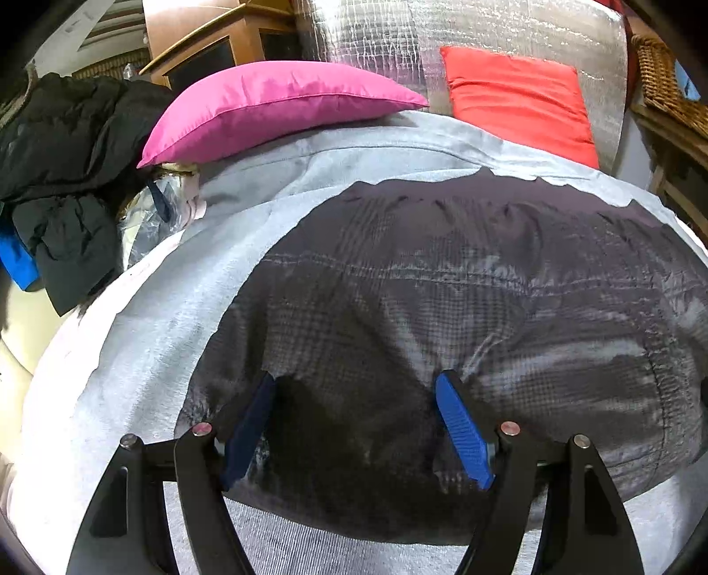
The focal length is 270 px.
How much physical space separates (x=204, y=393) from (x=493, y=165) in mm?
462

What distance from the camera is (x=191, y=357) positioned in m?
0.18

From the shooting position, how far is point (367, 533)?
0.233ft

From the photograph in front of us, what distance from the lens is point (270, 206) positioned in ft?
1.08

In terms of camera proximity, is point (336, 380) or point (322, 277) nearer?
point (336, 380)

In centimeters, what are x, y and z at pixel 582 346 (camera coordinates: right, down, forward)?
(11.6, 2.3, 9.8)

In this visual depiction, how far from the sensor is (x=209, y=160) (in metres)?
0.33

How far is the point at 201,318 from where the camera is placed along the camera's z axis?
0.21 metres

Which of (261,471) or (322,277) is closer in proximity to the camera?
(261,471)

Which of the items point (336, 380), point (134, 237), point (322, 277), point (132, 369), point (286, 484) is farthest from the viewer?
point (134, 237)

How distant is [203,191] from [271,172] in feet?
0.43

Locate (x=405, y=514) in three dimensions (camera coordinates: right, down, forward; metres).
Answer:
(0.019, 0.077, 0.074)

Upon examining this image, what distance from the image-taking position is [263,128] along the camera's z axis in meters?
0.30

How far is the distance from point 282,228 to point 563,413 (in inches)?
11.60

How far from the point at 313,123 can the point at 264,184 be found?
0.12 meters

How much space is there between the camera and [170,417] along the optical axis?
152 millimetres

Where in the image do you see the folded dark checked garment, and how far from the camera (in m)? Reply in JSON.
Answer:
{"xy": [442, 283], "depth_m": 0.141}

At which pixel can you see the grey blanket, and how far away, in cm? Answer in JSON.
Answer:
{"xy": [132, 354], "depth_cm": 20.2}

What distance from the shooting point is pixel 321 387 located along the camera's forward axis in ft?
0.37
